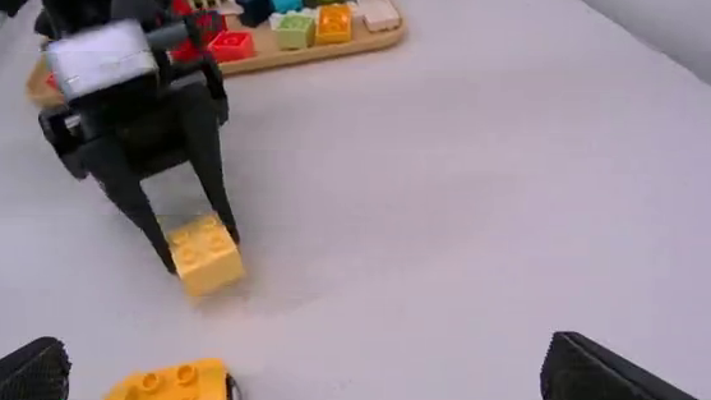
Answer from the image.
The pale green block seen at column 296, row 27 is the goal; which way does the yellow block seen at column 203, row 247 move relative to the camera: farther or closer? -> Farther.
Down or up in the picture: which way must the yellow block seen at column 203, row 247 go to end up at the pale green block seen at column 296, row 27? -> Up.
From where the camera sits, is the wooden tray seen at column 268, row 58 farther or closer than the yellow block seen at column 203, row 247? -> Farther.
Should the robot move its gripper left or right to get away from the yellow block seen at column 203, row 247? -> Right.
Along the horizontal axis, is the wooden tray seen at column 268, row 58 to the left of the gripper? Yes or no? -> Yes.
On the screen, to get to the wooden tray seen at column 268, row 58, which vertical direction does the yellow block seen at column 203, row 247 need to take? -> Up.
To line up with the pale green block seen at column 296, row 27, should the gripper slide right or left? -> Left.
